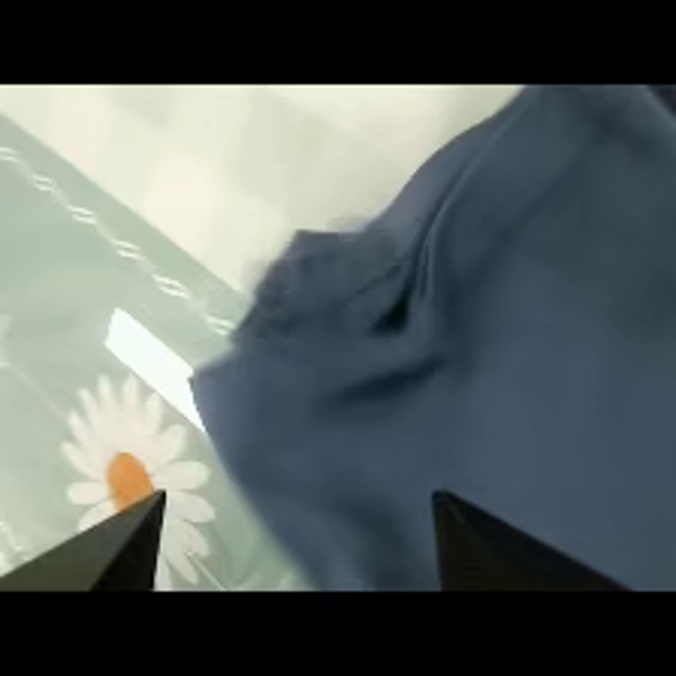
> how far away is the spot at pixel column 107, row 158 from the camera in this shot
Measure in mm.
around 378 mm
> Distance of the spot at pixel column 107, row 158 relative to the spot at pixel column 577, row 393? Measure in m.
around 0.274 m
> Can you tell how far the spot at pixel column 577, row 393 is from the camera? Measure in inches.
around 9.5 in
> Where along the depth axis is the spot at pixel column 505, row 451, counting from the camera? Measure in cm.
around 26.2 cm
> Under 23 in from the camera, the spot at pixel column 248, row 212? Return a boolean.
true
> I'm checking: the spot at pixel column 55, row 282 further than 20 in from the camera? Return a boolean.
false
